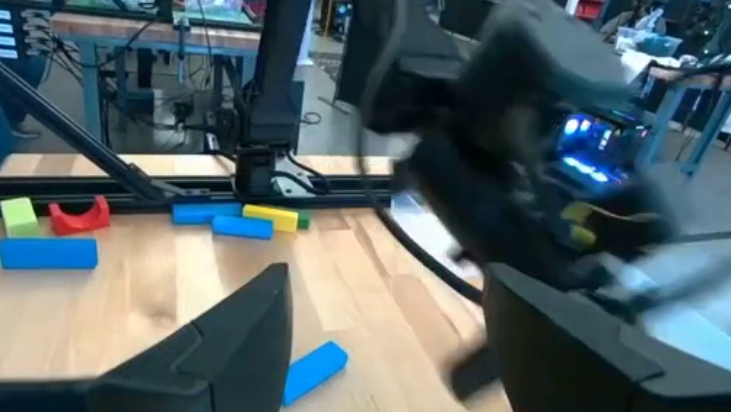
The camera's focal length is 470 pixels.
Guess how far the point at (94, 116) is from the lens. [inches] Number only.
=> 69
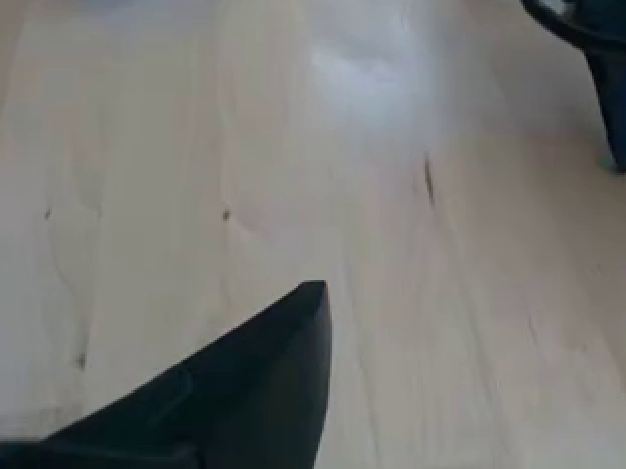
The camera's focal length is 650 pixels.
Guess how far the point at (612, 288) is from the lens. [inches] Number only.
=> 10
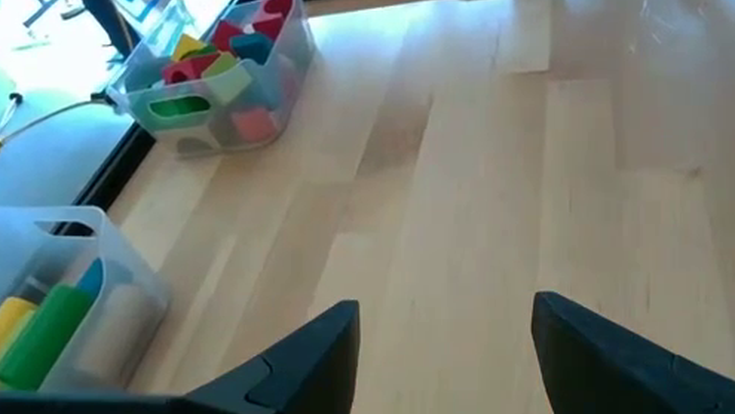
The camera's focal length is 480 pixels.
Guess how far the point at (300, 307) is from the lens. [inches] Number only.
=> 12
